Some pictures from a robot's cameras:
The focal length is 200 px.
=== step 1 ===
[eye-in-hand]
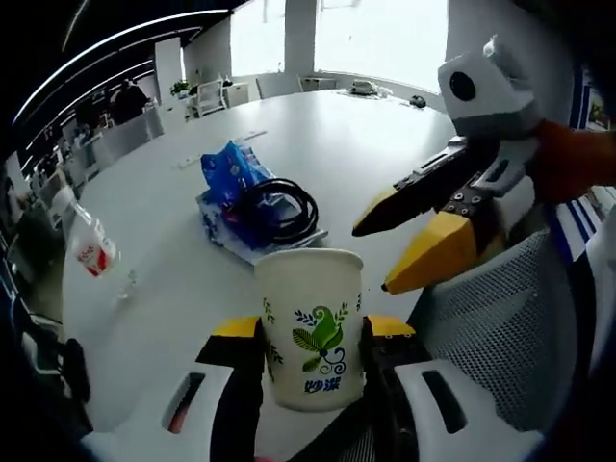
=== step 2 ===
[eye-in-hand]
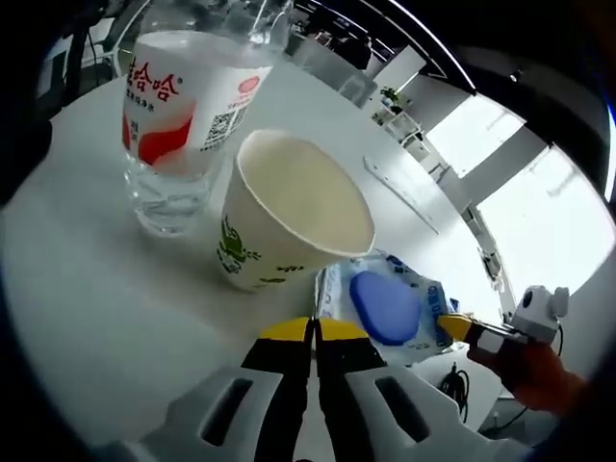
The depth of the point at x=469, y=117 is 2693 mm.
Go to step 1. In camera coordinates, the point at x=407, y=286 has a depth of 79 mm.
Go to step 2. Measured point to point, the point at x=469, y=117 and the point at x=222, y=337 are 4673 mm apart.
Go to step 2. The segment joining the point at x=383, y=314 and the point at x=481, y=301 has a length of 675 mm.
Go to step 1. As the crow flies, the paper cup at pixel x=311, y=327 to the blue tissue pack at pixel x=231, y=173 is 278 mm.
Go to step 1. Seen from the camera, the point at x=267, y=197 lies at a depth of 283 mm.
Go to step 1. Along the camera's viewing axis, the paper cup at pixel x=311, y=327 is 80 mm out.
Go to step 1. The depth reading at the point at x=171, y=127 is 2201 mm.
